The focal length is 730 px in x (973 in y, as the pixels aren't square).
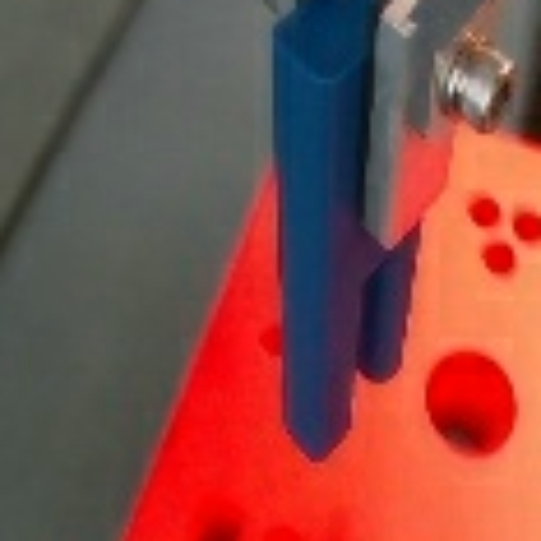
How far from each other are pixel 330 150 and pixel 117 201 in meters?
0.29

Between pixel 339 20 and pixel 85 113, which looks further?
pixel 85 113

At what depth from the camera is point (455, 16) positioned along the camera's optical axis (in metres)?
0.10

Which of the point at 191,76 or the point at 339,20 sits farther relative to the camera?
the point at 191,76

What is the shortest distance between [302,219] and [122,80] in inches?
13.08

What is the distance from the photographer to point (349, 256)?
141 mm

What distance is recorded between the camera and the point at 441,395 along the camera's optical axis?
0.30 m

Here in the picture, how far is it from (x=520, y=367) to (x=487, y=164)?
0.272 ft

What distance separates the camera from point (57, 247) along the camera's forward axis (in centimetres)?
38.8

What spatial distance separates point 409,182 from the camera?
124mm

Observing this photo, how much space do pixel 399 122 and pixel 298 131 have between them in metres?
0.02

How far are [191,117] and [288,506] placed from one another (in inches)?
8.48

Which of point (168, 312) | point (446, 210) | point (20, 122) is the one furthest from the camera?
point (20, 122)

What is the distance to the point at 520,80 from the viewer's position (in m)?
0.43

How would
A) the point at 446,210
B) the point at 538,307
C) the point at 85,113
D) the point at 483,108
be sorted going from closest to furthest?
the point at 483,108 → the point at 538,307 → the point at 446,210 → the point at 85,113

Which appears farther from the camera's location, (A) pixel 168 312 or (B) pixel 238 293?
(A) pixel 168 312

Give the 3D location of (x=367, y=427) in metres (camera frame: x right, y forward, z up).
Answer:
(0.038, 0.277, -0.046)

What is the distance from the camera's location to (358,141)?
0.408ft

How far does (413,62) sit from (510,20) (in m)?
0.38

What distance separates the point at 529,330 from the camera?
0.959ft

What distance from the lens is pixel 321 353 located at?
156 mm

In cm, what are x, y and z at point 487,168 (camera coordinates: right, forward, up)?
(10.2, 33.3, 3.6)

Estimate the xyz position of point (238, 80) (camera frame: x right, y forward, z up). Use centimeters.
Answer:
(-1.9, 43.9, 8.5)
